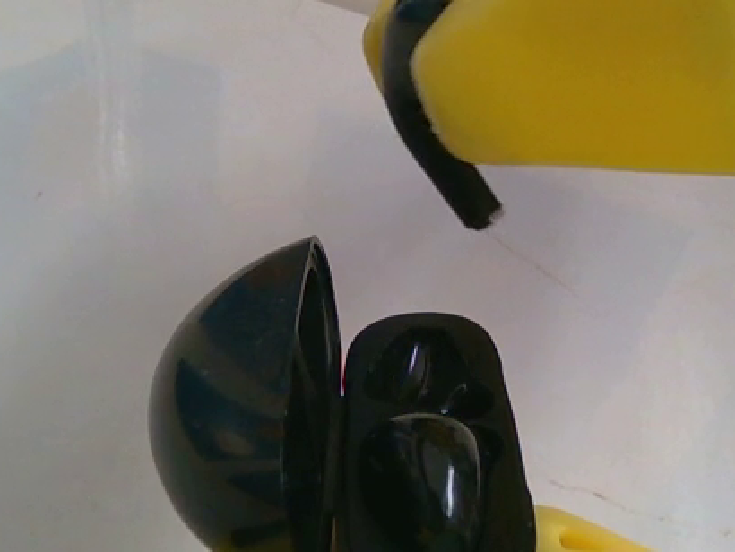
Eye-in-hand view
Which object, the white marbled worktop at pixel column 38, row 223 or the glossy black clamshell charging case at pixel column 239, row 411, has more distance to the camera? white marbled worktop
I need to know: is the spot at column 309, row 224 over 0.7 m from the camera? no
Find the distance between the spot at column 325, row 432 and the camera. Answer in metres. 0.081
Please estimate how far the white marbled worktop at pixel column 38, row 223 lies from the glossy black clamshell charging case at pixel column 239, row 411. Answer in metres. 0.278
Verify: the spot at column 422, row 6 has smaller depth from the camera than the spot at column 56, row 181. yes
Can you tell if the spot at column 142, row 224 is closer to the camera than the spot at column 585, row 108? no
Could you estimate how far the spot at column 682, row 151 is from the camera, in metres? 0.070
